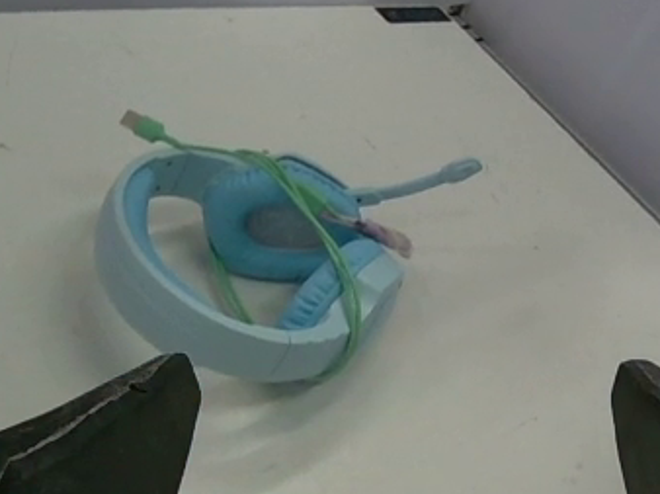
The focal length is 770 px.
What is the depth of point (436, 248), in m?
0.669
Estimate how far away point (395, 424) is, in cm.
53.4
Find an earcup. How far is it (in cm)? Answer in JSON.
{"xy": [319, 291], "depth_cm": 47.8}
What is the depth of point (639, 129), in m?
0.916
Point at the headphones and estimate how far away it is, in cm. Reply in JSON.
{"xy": [284, 223], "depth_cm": 54.4}
